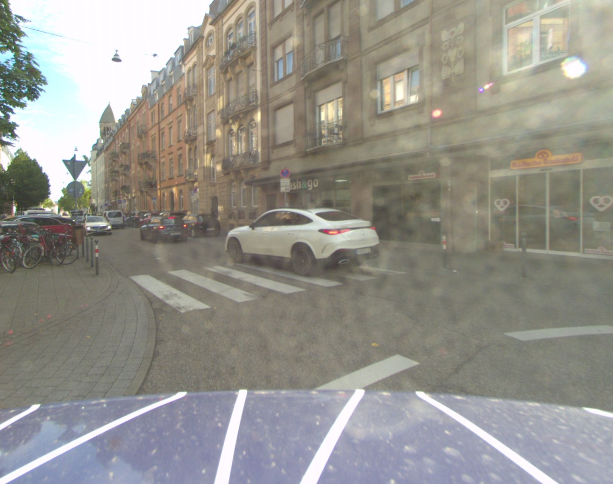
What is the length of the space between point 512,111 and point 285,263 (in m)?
7.46

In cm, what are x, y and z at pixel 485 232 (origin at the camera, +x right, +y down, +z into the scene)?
(520, -33, 1156)

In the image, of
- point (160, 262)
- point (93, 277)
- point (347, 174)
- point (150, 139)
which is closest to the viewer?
point (93, 277)

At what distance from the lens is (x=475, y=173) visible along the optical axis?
11140 millimetres

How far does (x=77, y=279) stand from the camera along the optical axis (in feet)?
27.0

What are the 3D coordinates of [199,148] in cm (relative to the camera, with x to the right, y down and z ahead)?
(-906, -776, 2729)

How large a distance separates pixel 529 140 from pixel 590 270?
11.1ft

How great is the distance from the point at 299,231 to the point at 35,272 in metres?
7.75

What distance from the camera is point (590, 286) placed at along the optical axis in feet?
26.3

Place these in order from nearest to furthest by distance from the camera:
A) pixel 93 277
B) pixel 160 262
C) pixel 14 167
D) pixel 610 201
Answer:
pixel 93 277 → pixel 610 201 → pixel 160 262 → pixel 14 167

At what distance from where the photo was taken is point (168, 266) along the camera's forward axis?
10365 millimetres

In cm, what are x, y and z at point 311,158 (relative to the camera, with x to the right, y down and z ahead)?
(14, -403, 1680)

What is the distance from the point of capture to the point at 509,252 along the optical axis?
447 inches

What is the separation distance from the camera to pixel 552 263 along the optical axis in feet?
33.8

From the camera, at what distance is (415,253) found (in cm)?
1257

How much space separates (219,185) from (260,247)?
17.2 m

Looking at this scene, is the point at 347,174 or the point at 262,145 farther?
the point at 262,145

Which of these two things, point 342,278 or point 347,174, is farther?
point 347,174

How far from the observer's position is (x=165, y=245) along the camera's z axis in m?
16.6

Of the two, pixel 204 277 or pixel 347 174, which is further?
pixel 347 174

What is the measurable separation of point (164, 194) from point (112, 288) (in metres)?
31.8

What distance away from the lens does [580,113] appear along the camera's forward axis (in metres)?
9.33

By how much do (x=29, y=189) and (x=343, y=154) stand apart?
64379 millimetres
